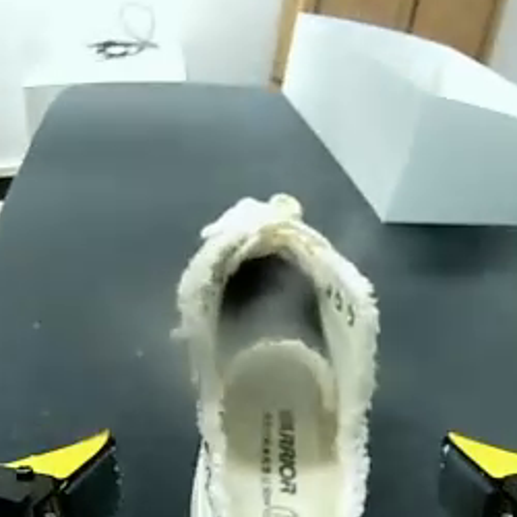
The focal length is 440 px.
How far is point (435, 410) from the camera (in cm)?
27.6
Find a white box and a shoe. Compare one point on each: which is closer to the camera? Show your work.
White box: at (449, 110), depth: about 35.1 cm
Shoe: at (278, 398), depth: about 21.2 cm
Compare the depths: 21.2 < 35.1
Closer to the camera: shoe
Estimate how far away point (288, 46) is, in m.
1.249
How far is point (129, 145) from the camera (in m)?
0.458
